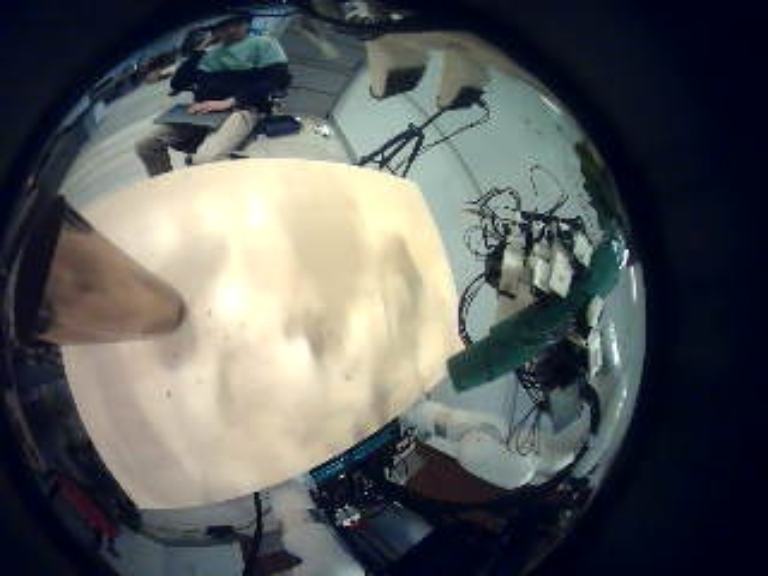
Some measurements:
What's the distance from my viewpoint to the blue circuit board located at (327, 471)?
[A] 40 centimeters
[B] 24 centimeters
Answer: [A]
